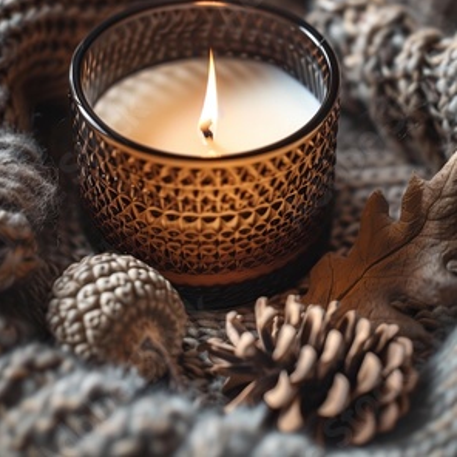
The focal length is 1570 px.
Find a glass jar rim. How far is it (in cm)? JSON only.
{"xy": [193, 158], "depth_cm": 46.5}
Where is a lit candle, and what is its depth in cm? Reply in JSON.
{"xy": [210, 113], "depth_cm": 51.2}
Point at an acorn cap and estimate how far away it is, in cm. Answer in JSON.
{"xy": [118, 314], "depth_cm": 45.1}
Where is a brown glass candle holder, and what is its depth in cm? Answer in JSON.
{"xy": [210, 195], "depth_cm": 47.1}
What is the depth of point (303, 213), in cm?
49.3
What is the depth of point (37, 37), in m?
0.55
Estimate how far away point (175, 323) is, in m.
0.47
